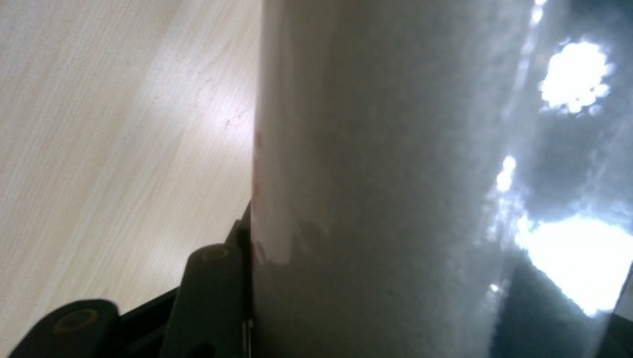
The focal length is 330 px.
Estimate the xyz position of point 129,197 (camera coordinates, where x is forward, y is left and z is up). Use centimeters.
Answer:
(24.9, 14.4, -1.5)

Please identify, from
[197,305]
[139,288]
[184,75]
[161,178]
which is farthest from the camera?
[139,288]

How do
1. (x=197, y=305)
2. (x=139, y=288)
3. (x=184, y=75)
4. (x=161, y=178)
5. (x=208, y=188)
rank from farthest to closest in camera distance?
(x=208, y=188) → (x=139, y=288) → (x=161, y=178) → (x=184, y=75) → (x=197, y=305)

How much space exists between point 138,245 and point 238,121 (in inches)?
6.58

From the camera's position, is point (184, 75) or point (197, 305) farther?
point (184, 75)

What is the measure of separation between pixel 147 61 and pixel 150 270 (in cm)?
22.0

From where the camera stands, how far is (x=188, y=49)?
9.51 inches

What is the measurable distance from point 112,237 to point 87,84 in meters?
0.128

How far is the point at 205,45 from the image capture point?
259 millimetres

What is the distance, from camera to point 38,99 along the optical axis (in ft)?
0.508

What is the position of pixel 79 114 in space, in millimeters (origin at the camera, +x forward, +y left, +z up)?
(179, 131, 36)

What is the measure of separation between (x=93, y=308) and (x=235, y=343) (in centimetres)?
3.0

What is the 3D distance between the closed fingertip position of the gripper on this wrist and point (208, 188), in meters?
0.297

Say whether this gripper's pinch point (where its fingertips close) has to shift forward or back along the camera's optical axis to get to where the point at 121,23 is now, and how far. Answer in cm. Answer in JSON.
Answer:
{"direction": "forward", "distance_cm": 6.7}

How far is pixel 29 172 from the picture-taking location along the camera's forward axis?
16.6 cm

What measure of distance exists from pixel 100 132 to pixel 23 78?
5.5 cm

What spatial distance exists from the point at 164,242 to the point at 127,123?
0.161 meters

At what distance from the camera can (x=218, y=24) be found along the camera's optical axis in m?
0.262

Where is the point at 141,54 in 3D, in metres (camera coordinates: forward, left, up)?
(0.201, 0.109, 0.078)

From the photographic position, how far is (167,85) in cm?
23.7

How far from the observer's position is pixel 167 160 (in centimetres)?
27.8

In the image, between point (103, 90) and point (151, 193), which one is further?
point (151, 193)

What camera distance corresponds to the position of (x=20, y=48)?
13.9 cm

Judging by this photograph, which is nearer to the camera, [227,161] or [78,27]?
[78,27]

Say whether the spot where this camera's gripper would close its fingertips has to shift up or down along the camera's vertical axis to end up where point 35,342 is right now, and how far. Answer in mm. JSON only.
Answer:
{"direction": "down", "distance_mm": 19}

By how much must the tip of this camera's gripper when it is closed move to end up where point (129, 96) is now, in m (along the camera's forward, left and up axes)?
(0.094, 0.128, 0.059)

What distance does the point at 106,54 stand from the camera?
179 millimetres
